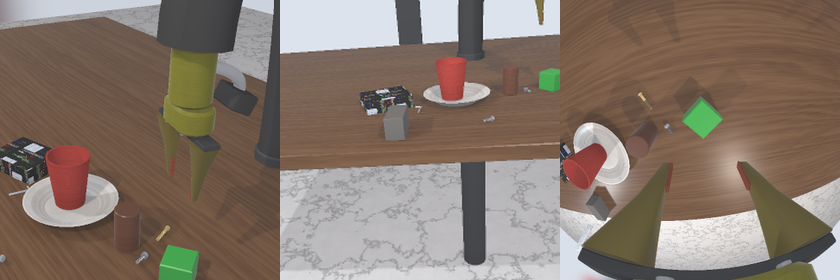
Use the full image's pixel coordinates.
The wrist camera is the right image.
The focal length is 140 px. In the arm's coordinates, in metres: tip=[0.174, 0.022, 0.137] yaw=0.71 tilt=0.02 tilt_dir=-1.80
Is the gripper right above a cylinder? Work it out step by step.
Cylinder: at (642, 140)
Going straight down, the gripper lands at: (700, 122)
Error right in the picture: about -0.080 m
Error up in the picture: about -0.018 m
Picture right, in the arm's axes = (cos(yaw), sin(yaw)) = (cos(0.71), sin(0.71)) = (0.758, 0.652)
Picture up, in the arm's axes = (-sin(yaw), cos(yaw)) = (-0.652, 0.758)
Move = error right * picture right + error up * picture up = -0.080 * (0.758, 0.652) + (-0.018) * (-0.652, 0.758) = (-0.049, -0.066) m
Target = tip + move = (0.174, 0.022) + (-0.049, -0.066) = (0.125, -0.044) m
Length of the move = sqrt((-0.049)^2 + (-0.066)^2) = 0.082 m
Lined up (within 0.02 m)? 0.082 >= 0.02, so no
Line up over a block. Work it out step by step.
Block: at (701, 117)
Going straight down, the gripper lands at: (700, 122)
Error right in the picture: about 0.002 m
Error up in the picture: about 0.007 m
Picture right, in the arm's axes = (cos(yaw), sin(yaw)) = (cos(0.71), sin(0.71)) = (0.758, 0.652)
Picture up, in the arm's axes = (-sin(yaw), cos(yaw)) = (-0.652, 0.758)
Move = error right * picture right + error up * picture up = 0.002 * (0.758, 0.652) + 0.007 * (-0.652, 0.758) = (-0.003, 0.007) m
Target = tip + move = (0.174, 0.022) + (-0.003, 0.007) = (0.171, 0.029) m
Length of the move = sqrt((-0.003)^2 + 0.007^2) = 0.008 m
Lined up already (within 0.02 m)? 0.008 < 0.02, so yes
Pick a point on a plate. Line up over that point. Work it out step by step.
Plate: at (612, 147)
Going straight down, the gripper lands at: (700, 122)
Error right in the picture: about -0.176 m
Error up in the picture: about -0.062 m
Picture right, in the arm's axes = (cos(yaw), sin(yaw)) = (cos(0.71), sin(0.71)) = (0.758, 0.652)
Picture up, in the arm's axes = (-sin(yaw), cos(yaw)) = (-0.652, 0.758)
Move = error right * picture right + error up * picture up = -0.176 * (0.758, 0.652) + (-0.062) * (-0.652, 0.758) = (-0.093, -0.162) m
Target = tip + move = (0.174, 0.022) + (-0.093, -0.162) = (0.081, -0.140) m
Length of the move = sqrt((-0.093)^2 + (-0.162)^2) = 0.187 m
Lined up already (within 0.02 m)? 0.187 >= 0.02, so no
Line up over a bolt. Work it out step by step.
Bolt: at (668, 128)
Going straight down, the gripper lands at: (700, 122)
Error right in the picture: about -0.052 m
Error up in the picture: about -0.022 m
Picture right, in the arm's axes = (cos(yaw), sin(yaw)) = (cos(0.71), sin(0.71)) = (0.758, 0.652)
Picture up, in the arm's axes = (-sin(yaw), cos(yaw)) = (-0.652, 0.758)
Move = error right * picture right + error up * picture up = -0.052 * (0.758, 0.652) + (-0.022) * (-0.652, 0.758) = (-0.025, -0.051) m
Target = tip + move = (0.174, 0.022) + (-0.025, -0.051) = (0.149, -0.029) m
Length of the move = sqrt((-0.025)^2 + (-0.051)^2) = 0.057 m
Lined up already (within 0.02 m)? 0.057 >= 0.02, so no
